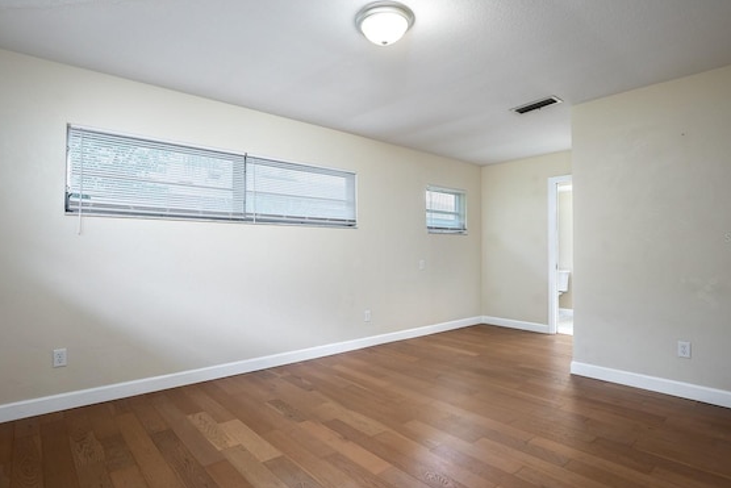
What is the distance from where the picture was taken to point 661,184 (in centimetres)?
320

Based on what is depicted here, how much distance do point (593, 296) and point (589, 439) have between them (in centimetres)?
157

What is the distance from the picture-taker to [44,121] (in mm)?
2636

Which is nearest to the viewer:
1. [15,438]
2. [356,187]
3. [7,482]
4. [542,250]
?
[7,482]

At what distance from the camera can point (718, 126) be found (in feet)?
9.66

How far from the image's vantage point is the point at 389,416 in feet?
8.74

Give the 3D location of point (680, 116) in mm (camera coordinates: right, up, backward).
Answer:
(2511, 1020, -3105)

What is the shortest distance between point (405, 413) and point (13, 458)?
91.3 inches

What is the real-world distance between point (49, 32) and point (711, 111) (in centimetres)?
468

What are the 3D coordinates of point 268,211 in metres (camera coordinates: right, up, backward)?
(-0.97, 0.33, -3.77)

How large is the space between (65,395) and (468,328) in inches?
189

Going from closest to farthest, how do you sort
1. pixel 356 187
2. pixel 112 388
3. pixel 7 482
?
pixel 7 482, pixel 112 388, pixel 356 187

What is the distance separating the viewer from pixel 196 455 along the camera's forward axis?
2.11 m

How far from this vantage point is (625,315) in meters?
3.38

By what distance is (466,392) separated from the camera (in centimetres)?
314

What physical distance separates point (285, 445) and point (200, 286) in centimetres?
166

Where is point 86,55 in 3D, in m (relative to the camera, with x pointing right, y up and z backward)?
(-1.97, 1.33, -2.60)

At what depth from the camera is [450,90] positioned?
3258 millimetres

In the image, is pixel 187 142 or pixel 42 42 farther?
pixel 187 142

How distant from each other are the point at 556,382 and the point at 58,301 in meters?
4.03

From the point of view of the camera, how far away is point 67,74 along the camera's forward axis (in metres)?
2.72

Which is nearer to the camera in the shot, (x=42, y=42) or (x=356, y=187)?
(x=42, y=42)

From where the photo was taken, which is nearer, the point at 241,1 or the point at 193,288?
the point at 241,1
